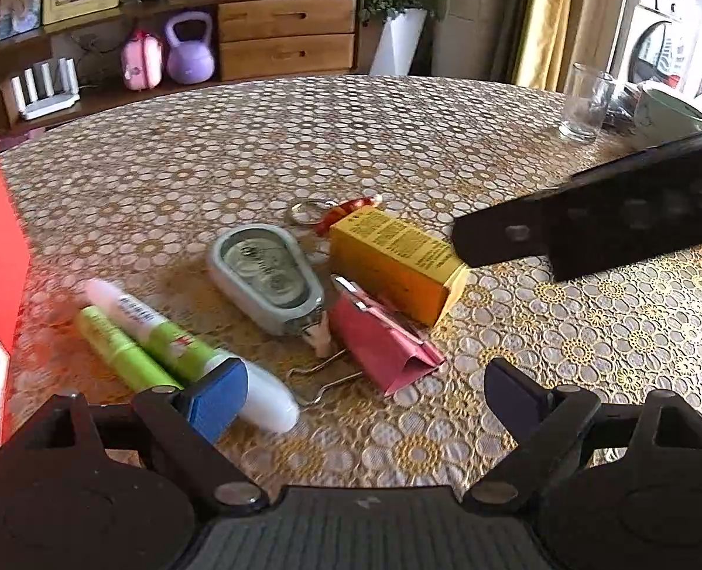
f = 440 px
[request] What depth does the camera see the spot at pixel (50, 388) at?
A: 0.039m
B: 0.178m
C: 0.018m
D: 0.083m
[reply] B: 0.178m
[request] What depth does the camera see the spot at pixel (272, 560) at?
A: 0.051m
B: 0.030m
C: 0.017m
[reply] A: 0.051m
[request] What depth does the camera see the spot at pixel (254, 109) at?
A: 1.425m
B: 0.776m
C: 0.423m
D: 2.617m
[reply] C: 0.423m
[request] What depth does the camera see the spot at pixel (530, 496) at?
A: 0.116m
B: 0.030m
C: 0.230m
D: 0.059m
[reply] D: 0.059m
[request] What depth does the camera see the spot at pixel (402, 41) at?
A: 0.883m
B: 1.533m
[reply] B: 1.533m
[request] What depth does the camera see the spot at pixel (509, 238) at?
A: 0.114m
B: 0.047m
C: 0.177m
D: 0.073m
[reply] A: 0.114m
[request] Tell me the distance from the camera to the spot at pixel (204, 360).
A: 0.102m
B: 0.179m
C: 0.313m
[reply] B: 0.179m
